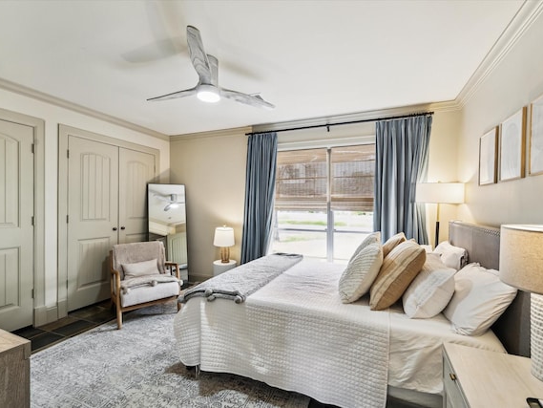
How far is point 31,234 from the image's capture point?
2896mm

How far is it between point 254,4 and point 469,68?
194cm

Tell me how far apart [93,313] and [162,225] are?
1433mm

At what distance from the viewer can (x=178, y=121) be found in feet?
12.6

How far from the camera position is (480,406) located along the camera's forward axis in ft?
2.82

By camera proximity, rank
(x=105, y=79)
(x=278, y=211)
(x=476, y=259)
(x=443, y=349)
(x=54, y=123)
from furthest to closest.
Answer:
(x=278, y=211)
(x=54, y=123)
(x=105, y=79)
(x=476, y=259)
(x=443, y=349)

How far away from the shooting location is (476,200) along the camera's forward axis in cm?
234

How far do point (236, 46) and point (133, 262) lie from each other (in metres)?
2.85

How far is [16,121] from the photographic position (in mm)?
2760

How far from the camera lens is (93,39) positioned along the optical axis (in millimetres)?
1927

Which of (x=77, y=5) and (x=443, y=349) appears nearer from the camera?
(x=443, y=349)

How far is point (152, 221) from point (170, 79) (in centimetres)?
235

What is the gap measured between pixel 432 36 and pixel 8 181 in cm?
405

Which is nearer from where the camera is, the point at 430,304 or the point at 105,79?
the point at 430,304

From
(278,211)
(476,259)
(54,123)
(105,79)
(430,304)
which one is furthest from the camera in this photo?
(278,211)

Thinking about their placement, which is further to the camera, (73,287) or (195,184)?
(195,184)

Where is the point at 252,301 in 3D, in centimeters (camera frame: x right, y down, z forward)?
(-13, 69, 184)

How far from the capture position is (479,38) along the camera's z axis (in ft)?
5.97

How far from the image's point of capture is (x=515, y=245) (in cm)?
92

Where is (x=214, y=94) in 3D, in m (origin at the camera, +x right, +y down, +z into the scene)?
(-0.45, -0.87, 2.08)

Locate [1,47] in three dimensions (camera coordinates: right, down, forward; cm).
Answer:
(-206, -120, 205)

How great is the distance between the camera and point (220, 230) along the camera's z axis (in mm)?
3910

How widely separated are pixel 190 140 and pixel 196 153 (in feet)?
0.83
